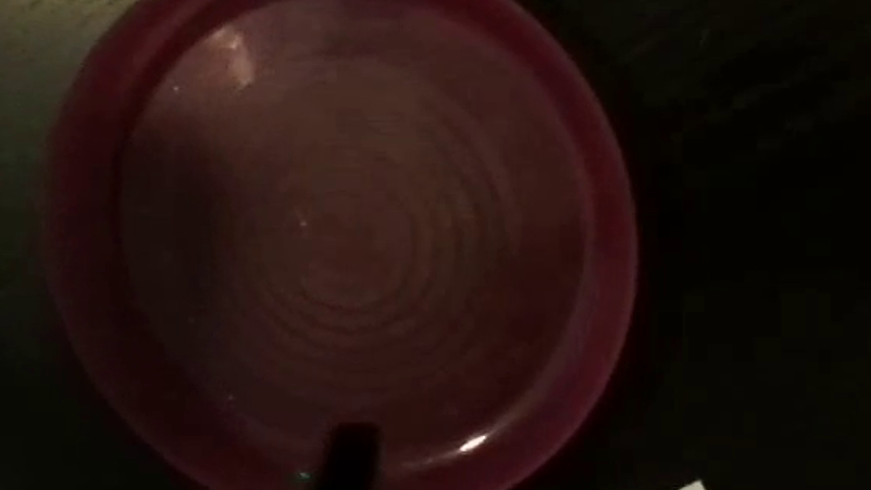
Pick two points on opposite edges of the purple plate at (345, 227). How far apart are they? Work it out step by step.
True span: about 18.7 cm
Opposite edges: (45, 216), (637, 248)
Span in pixels = sqrt((637 - 45)^2 + (248 - 216)^2) = 593 px
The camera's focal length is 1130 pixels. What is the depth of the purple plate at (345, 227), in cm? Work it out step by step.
Depth = focal length * true span / span in pixels = 1130 * 18.7 / 593 = 35.6 cm
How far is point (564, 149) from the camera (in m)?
0.338
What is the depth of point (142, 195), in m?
0.368
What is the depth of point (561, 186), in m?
0.342
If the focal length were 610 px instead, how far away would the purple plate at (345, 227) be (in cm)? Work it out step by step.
Depth = focal length * true span / span in pixels = 610 * 18.7 / 593 = 19.2 cm
